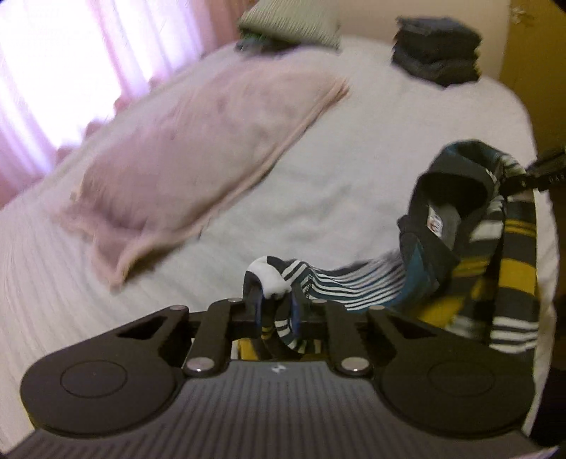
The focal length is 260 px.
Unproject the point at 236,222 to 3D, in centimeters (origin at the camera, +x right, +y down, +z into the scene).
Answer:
(-7.1, -1.9, 38.8)

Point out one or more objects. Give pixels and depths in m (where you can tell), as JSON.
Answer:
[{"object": "pinkish-lilac pillow", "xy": [198, 162], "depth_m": 0.414}, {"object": "grey striped bed", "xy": [336, 169], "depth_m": 0.464}, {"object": "striped shirt", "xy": [495, 268]}]

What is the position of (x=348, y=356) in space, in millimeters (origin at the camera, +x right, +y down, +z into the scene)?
(18, 33, 66)

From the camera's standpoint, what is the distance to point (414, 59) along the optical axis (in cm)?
73.9

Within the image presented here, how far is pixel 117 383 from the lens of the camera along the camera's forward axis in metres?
0.048

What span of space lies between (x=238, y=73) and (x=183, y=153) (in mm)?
359

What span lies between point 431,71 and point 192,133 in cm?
84.7

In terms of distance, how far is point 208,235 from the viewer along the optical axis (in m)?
0.365

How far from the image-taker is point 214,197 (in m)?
0.408

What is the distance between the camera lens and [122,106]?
114.8 centimetres

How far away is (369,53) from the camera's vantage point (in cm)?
84.4

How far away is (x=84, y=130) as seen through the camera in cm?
101.1

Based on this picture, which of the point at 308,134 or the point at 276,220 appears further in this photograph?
the point at 308,134

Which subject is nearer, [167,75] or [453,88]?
[453,88]

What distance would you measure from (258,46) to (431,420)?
1.308 metres

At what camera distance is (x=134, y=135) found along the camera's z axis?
18.87 inches

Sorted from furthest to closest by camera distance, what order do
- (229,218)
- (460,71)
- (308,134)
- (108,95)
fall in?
1. (108,95)
2. (460,71)
3. (308,134)
4. (229,218)

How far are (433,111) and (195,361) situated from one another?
0.759 m
